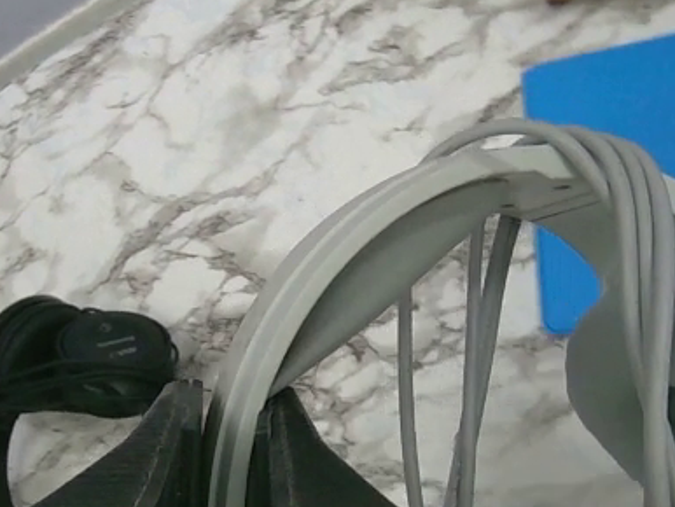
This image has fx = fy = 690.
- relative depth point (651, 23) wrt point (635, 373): 10 in
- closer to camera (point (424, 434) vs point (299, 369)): Point (299, 369)
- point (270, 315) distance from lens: 5 in
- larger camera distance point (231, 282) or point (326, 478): Point (231, 282)
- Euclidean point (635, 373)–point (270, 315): 3 in
